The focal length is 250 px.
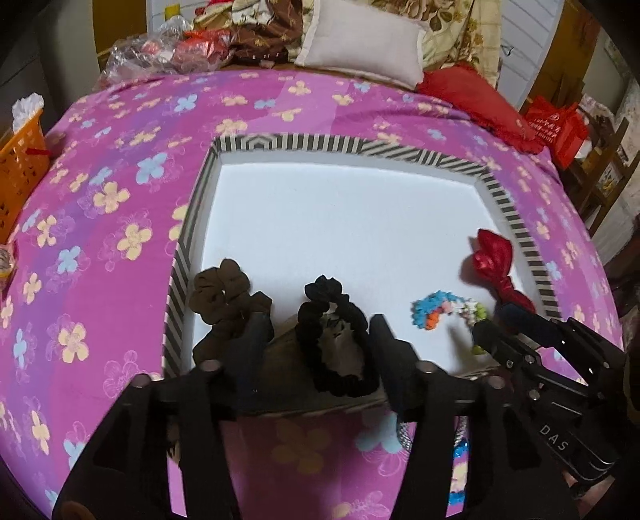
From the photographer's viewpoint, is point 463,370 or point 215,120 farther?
point 215,120

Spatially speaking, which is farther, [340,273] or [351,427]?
[340,273]

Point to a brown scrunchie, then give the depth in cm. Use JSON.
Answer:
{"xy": [220, 296], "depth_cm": 14.4}

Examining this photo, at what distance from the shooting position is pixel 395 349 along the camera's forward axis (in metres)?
0.09

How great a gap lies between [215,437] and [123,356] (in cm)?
14.3

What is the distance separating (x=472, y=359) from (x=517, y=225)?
0.17 m

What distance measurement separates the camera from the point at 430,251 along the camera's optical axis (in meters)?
0.21

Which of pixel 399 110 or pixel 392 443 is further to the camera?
pixel 399 110

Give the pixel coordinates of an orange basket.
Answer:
[20,160]

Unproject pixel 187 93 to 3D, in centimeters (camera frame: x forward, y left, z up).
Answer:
(34.6, 24.9, 32.6)

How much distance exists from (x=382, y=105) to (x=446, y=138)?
0.13 metres

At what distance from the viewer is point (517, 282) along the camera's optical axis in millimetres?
208

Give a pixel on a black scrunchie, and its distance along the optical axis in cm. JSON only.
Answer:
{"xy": [340, 344], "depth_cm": 14.0}

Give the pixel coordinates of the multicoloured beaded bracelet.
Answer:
(444, 308)

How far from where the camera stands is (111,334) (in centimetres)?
13.4

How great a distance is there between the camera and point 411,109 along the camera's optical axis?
0.35 meters

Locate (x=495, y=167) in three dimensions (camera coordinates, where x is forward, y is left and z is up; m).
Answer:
(0.345, -0.331, 0.174)

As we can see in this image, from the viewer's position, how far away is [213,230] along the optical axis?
0.624 ft

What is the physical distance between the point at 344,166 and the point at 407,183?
73 mm

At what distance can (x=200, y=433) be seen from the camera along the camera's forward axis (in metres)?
0.05

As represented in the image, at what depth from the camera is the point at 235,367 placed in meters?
0.08

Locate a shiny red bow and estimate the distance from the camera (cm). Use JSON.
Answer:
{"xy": [496, 264], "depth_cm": 18.5}
